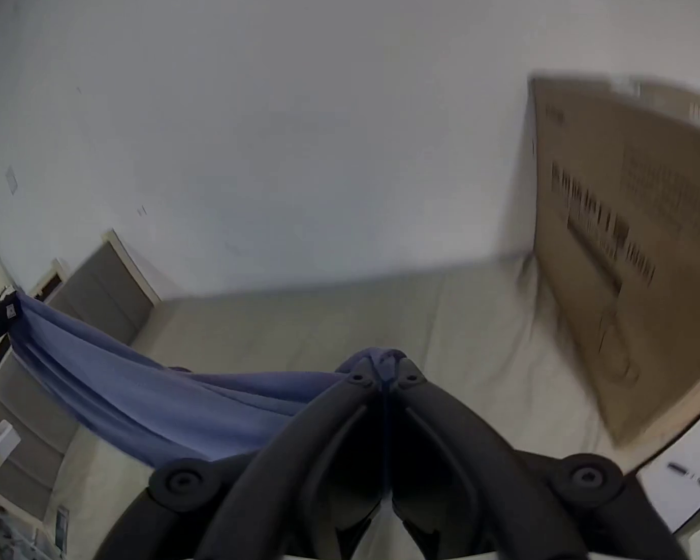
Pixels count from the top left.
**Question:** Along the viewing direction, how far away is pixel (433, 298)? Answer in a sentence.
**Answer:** From the lens, pixel (433, 298) is about 28.1 in away.

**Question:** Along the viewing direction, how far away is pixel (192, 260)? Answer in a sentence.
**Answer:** From the lens, pixel (192, 260) is about 38.8 in away.

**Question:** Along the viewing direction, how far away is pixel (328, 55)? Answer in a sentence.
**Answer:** From the lens, pixel (328, 55) is about 20.0 in away.

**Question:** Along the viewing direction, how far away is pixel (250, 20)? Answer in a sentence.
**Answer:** From the lens, pixel (250, 20) is about 18.3 in away.

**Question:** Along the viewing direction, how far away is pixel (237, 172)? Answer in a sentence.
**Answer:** From the lens, pixel (237, 172) is about 29.0 in away.

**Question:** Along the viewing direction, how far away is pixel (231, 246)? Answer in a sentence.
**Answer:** From the lens, pixel (231, 246) is about 35.7 in away.

